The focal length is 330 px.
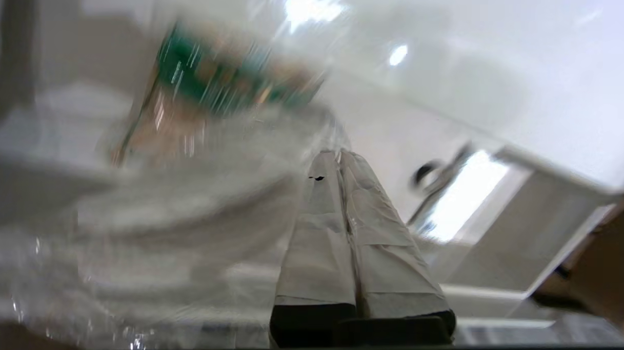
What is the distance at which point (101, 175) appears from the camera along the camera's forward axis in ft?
1.46

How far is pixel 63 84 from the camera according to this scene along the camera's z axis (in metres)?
0.40

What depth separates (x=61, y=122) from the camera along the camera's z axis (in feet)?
1.35

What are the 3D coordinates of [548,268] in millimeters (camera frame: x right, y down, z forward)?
(467, 187, 658)

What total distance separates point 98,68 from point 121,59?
0.03 metres

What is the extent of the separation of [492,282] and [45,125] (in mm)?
823

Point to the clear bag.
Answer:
(184,228)

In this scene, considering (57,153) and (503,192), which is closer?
(57,153)

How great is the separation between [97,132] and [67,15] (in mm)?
139

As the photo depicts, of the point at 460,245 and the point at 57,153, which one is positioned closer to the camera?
the point at 57,153

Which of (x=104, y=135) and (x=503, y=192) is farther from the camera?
(x=503, y=192)

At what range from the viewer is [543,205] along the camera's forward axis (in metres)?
0.69

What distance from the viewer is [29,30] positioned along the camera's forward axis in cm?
36.3

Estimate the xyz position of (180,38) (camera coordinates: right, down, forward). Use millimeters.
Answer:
(-158, -164, 397)

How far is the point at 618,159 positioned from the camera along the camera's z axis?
1.521 ft

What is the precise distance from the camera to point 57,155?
1.400 ft

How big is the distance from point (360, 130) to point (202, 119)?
0.26 metres

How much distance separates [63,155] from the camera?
0.43 meters
